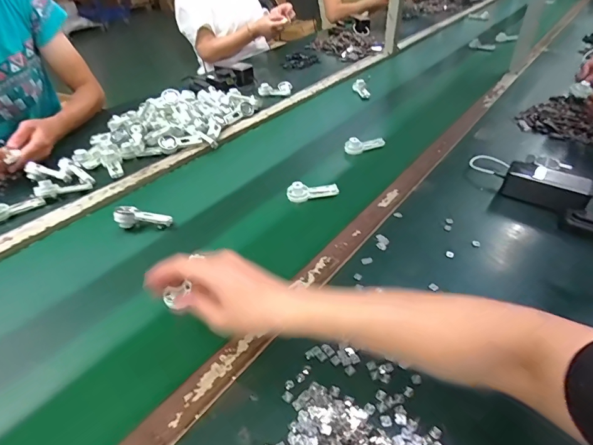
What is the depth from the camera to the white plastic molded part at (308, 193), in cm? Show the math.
Edges: (286, 194), (337, 186)
Actual size across the view: about 9.6 cm
Apparent size = sqrt((337 - 286)^2 + (194 - 186)^2) = 52 px
Focal length: about 380 px
Depth = focal length * actual size / apparent size = 380 * 9.6 / 52 = 70.2 cm
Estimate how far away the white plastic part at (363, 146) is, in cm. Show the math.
Edges: (344, 143), (385, 145)
Actual size across the view: about 8.9 cm
Apparent size = sqrt((385 - 344)^2 + (145 - 143)^2) = 41 px
Depth = focal length * actual size / apparent size = 380 * 8.9 / 41 = 82.5 cm
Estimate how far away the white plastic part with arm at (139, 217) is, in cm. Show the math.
Edges: (113, 217), (172, 217)
Actual size across the view: about 10.0 cm
Apparent size = 172 - 113 = 59 px
Depth = focal length * actual size / apparent size = 380 * 10.0 / 59 = 64.4 cm
